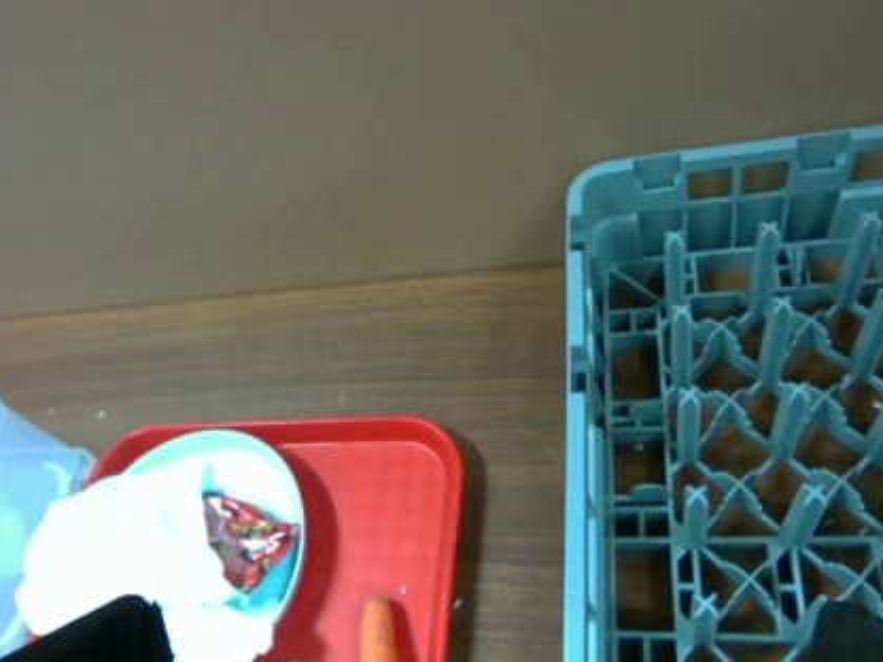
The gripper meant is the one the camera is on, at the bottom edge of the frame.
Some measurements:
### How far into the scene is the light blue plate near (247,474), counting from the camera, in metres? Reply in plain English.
Around 0.496 meters.

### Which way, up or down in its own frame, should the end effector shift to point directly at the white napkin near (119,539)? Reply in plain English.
Go down.

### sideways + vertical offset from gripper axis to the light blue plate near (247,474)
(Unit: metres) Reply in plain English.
Shift 0.172 meters left and 0.196 meters down.

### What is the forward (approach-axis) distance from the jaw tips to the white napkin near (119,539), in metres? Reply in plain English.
0.291 meters or so.

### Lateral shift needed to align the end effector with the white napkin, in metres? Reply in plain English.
Estimate: 0.240 meters left.

